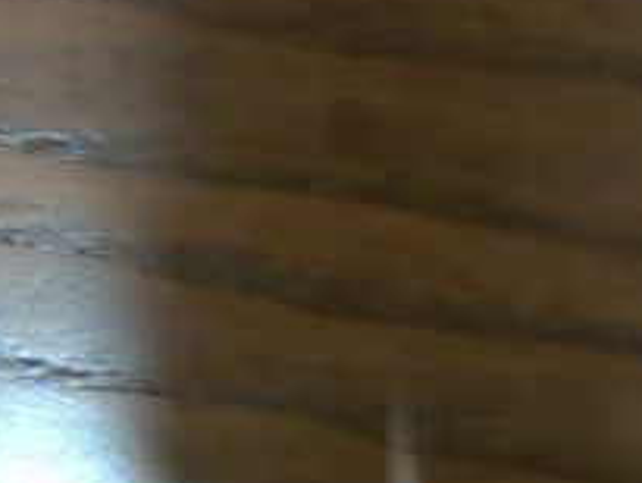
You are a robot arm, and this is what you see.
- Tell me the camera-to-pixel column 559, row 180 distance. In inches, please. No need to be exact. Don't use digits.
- four inches
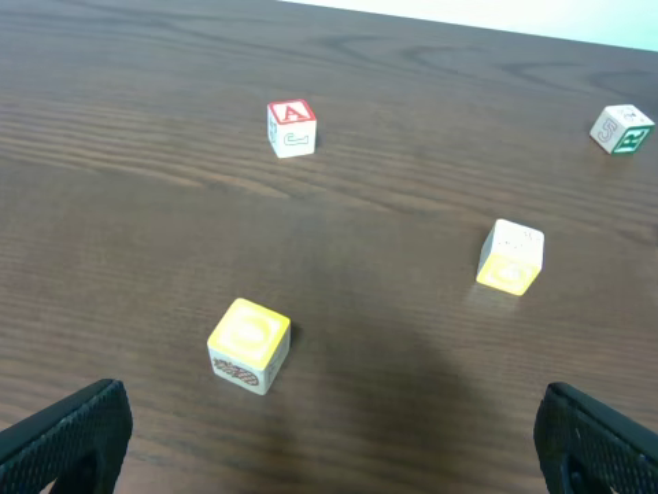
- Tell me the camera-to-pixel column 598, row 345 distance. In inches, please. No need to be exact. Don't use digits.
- ten inches
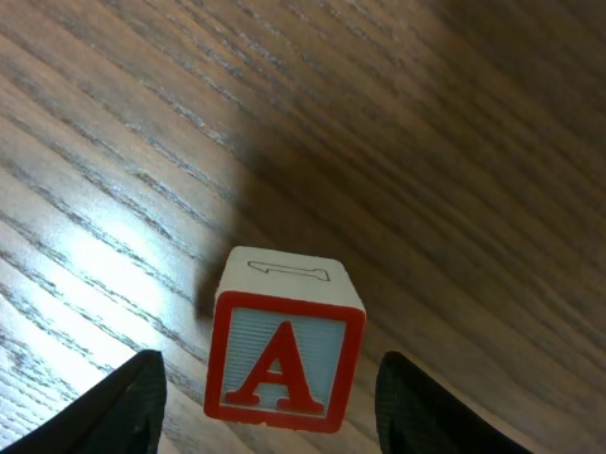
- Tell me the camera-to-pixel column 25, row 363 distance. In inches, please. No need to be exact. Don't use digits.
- four inches
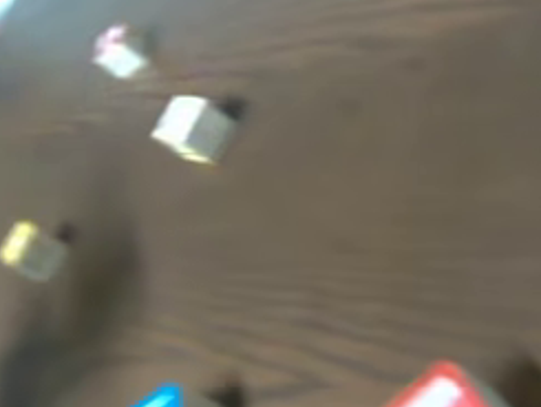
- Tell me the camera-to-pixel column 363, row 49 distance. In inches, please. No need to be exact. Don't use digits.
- fifteen inches
